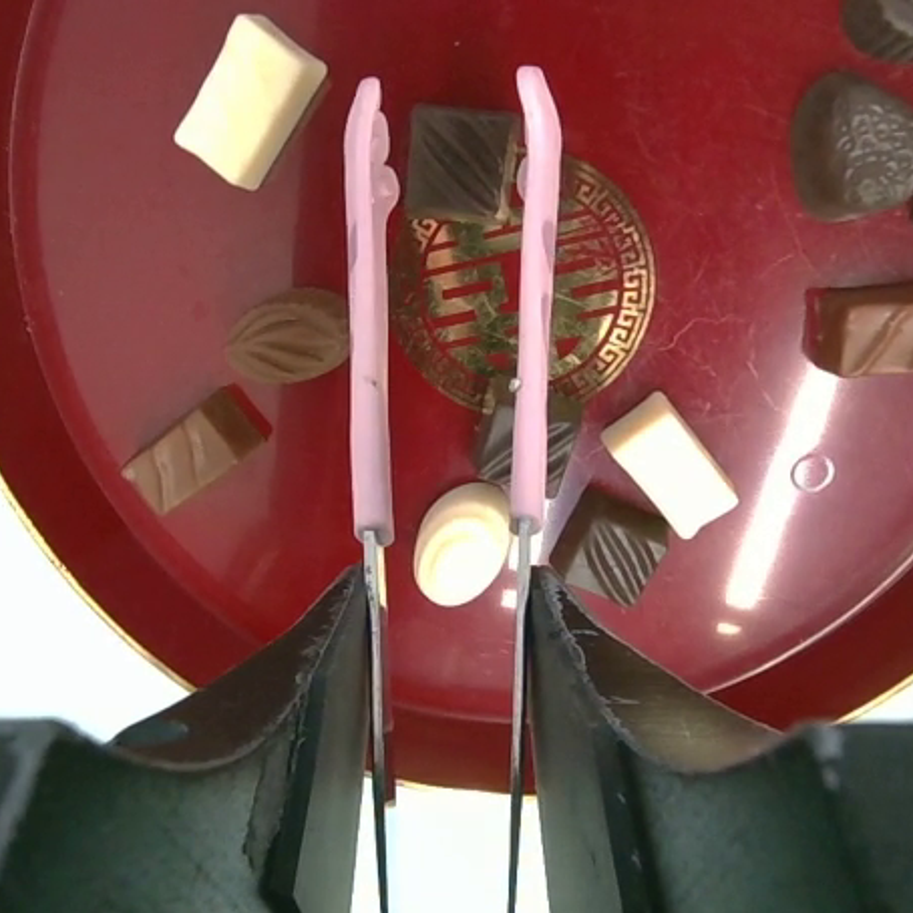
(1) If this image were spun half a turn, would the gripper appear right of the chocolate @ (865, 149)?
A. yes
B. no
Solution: A. yes
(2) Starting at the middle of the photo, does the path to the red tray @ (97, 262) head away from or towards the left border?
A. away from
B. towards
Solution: B. towards
